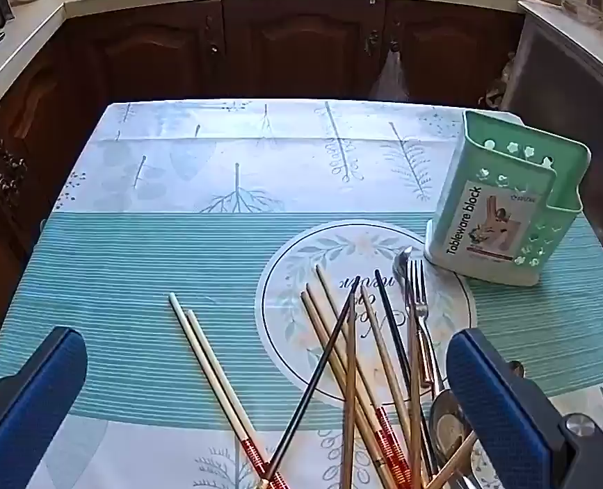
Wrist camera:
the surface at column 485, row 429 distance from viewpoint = 8.6 cm
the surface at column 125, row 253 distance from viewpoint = 38.6 cm
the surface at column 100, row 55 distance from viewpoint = 77.6 cm
